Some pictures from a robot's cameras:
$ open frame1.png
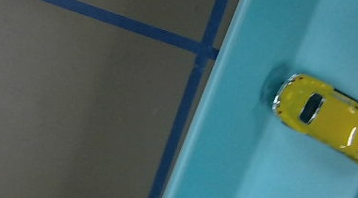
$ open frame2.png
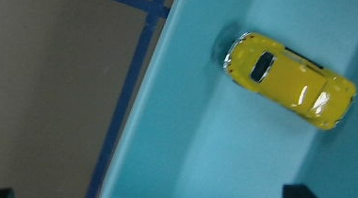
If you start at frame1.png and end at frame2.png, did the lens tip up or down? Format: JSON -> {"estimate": "down"}
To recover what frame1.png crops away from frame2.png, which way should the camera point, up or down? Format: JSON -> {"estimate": "down"}
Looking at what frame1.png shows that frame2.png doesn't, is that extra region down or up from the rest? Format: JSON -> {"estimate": "up"}
